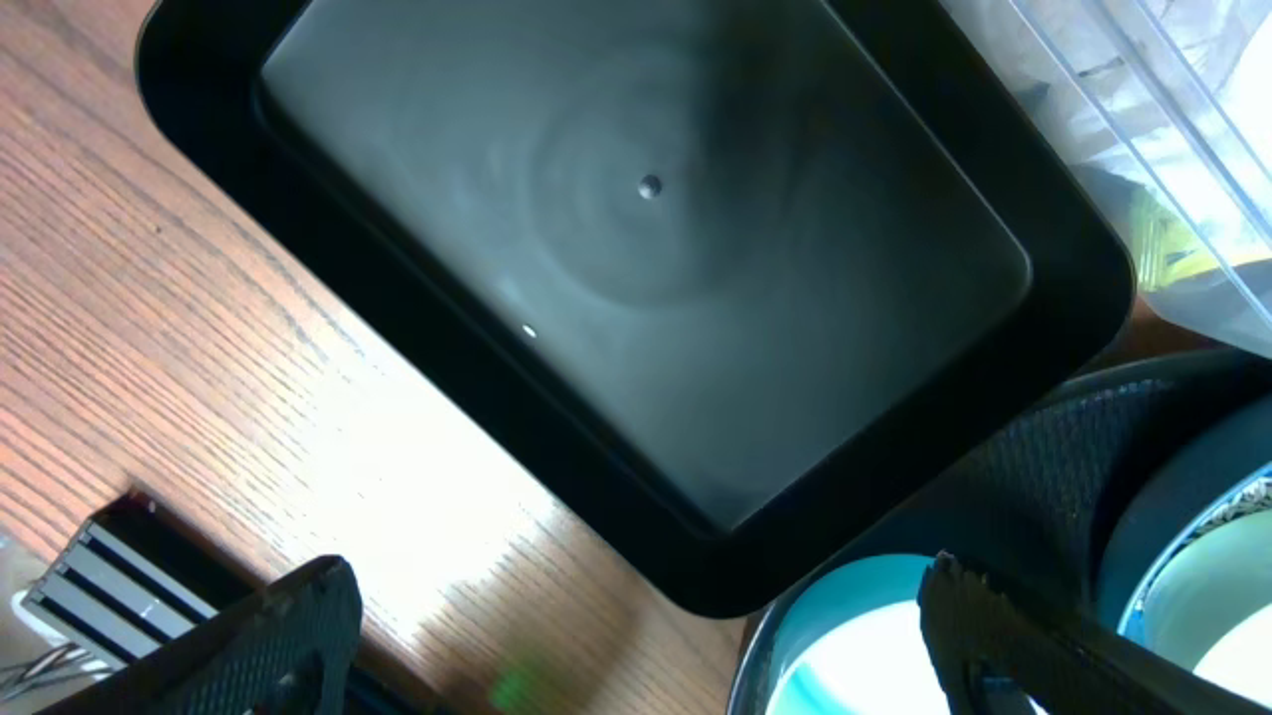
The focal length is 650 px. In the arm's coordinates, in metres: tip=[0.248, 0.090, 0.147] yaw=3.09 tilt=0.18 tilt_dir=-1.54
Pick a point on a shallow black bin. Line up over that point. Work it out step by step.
Shallow black bin: at (704, 221)
Where the gripper would land: (645, 336)
Error right in the image: about 0.021 m
Error up in the image: about 0.044 m
Image right, in the arm's axes = (cos(yaw), sin(yaw)) = (cos(3.09), sin(3.09)) = (-0.999, 0.052)
Image up, in the arm's axes = (-sin(yaw), cos(yaw)) = (-0.052, -0.999)
Move = error right * image right + error up * image up = 0.021 * (-0.999, 0.052) + 0.044 * (-0.052, -0.999) = (-0.023, -0.043) m
Goal = tip + move = (0.248, 0.090) + (-0.023, -0.043) = (0.225, 0.047) m
Length of the move = sqrt((-0.023)^2 + (-0.043)^2) = 0.049 m
Lined up already (within 0.02 m)? 0.049 >= 0.02, so no
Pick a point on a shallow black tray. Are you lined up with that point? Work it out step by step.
Shallow black tray: at (722, 557)
Where the gripper would land: (645, 336)
Error right in the image: about 0.033 m
Error up in the image: about -0.089 m
Image right, in the arm's axes = (cos(yaw), sin(yaw)) = (cos(3.09), sin(3.09)) = (-0.999, 0.052)
Image up, in the arm's axes = (-sin(yaw), cos(yaw)) = (-0.052, -0.999)
Move = error right * image right + error up * image up = 0.033 * (-0.999, 0.052) + (-0.089) * (-0.052, -0.999) = (-0.028, 0.091) m
Goal = tip + move = (0.248, 0.090) + (-0.028, 0.091) = (0.220, 0.181) m
Length of the move = sqrt((-0.028)^2 + 0.091^2) = 0.095 m
Lined up (within 0.02 m)? 0.095 >= 0.02, so no
